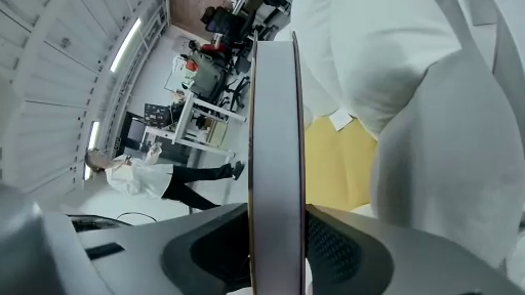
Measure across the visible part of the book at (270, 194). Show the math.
Physical size ≈ 3.1 cm
Opposite edges: (248, 194), (301, 194)
Size in pixels = 301 - 248 = 53 px
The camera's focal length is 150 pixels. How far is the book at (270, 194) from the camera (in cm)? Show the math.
Depth = focal length · physical size / size in pixels = 150 · 3.1 / 53 = 8.8 cm
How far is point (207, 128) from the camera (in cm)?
267.1
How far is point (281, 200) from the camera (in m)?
0.083
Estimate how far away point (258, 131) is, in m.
0.092
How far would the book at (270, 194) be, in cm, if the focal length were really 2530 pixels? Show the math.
Depth = focal length · physical size / size in pixels = 2530 · 3.1 / 53 = 148.0 cm
